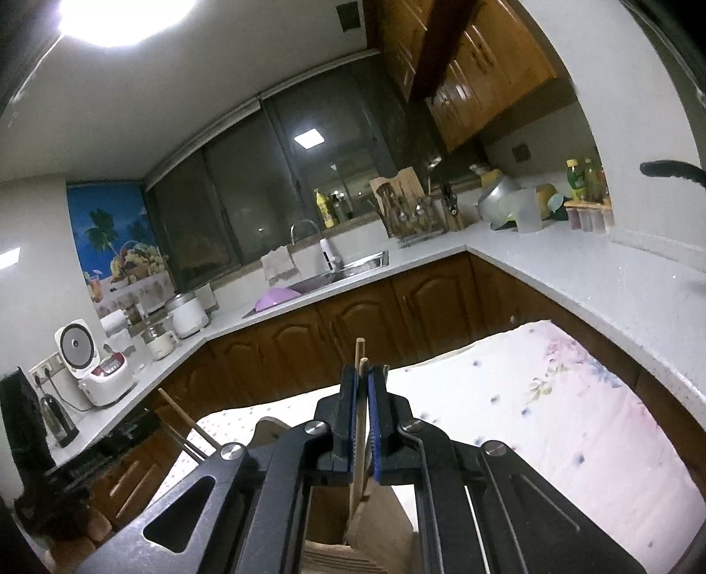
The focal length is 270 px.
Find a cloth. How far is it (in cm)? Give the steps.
Pixel: (278, 262)
Edges: (270, 251), (282, 275)
Apparent size = sqrt((282 - 270)**2 + (275 - 251)**2) = 27 px
Physical size ~ 17.8 cm
Depth = focal length * physical size / apparent size = 270 * 17.8 / 27 = 178.0 cm
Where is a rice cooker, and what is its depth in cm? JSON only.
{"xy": [185, 309], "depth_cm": 149.5}
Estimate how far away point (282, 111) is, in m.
1.579
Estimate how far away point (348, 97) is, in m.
1.508
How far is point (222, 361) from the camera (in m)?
1.382
